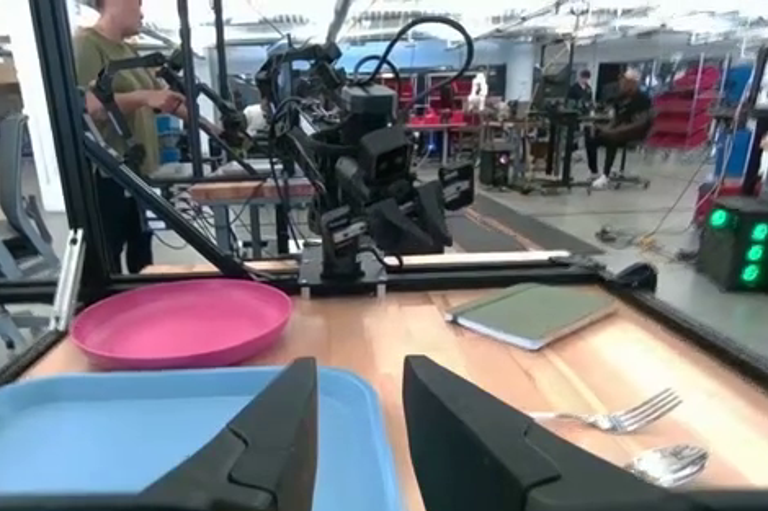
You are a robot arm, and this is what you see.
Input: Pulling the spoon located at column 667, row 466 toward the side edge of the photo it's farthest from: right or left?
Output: left
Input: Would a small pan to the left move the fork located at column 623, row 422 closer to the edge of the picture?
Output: yes
